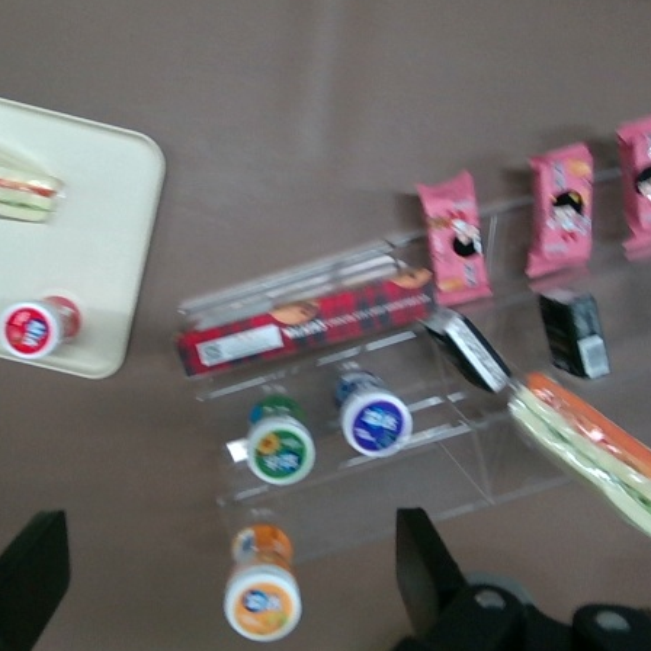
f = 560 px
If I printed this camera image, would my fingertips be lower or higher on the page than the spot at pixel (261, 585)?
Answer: higher
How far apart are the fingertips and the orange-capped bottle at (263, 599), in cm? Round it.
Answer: about 30 cm
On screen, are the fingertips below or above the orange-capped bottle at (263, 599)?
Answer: above
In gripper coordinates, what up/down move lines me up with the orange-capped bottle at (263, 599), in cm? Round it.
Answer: 18 cm down
